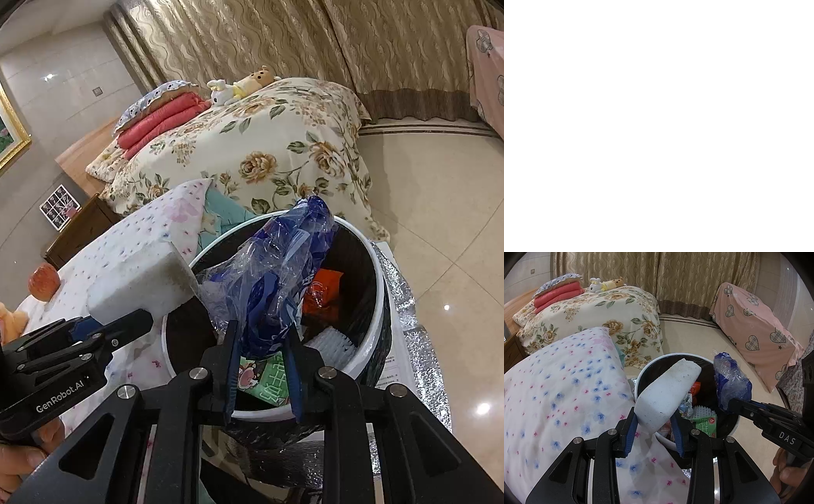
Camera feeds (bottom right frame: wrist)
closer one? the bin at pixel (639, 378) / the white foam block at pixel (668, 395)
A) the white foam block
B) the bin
A) the white foam block
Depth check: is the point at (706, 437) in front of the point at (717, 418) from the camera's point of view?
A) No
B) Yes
B) Yes
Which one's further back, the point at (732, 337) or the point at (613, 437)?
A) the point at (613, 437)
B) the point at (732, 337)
B) the point at (732, 337)
